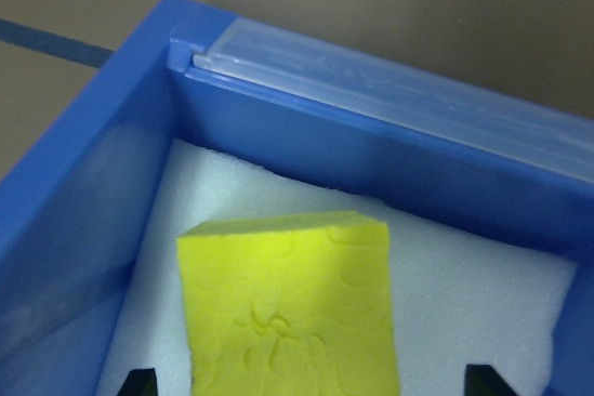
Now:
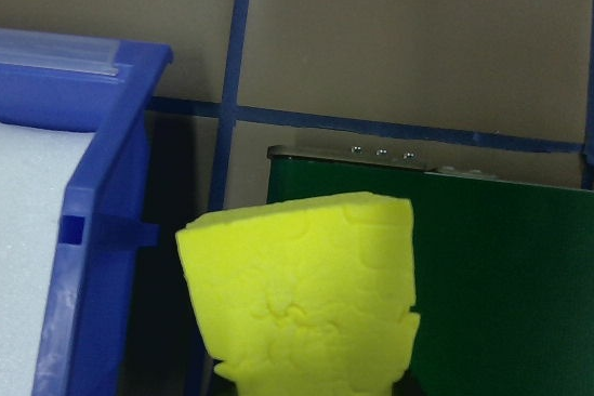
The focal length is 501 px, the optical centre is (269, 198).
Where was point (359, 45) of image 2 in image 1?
out of view
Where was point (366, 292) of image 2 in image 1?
moved
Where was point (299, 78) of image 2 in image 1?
out of view
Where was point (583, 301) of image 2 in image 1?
out of view
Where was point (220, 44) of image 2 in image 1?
out of view
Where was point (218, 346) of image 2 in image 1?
moved
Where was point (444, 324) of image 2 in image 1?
out of view
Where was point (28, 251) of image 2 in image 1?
out of view
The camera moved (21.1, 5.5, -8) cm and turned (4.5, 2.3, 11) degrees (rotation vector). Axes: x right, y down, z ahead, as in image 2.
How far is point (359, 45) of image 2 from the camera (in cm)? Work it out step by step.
Same point in image 1: out of view, so can't triangulate
Depth by eye ≈ 31.8 cm
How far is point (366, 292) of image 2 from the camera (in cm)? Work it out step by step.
Same point in image 1: it moved, so can't triangulate
Depth by eye ≈ 13.8 cm
